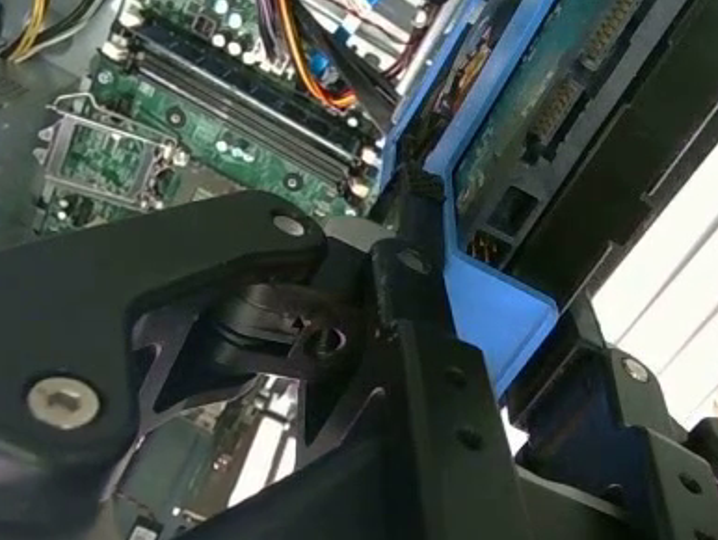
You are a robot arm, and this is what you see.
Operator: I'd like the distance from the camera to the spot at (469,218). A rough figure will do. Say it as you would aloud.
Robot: Fourteen centimetres
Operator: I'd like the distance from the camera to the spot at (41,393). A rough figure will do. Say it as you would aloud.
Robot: Seven centimetres
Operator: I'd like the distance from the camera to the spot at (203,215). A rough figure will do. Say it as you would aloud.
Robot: Ten centimetres
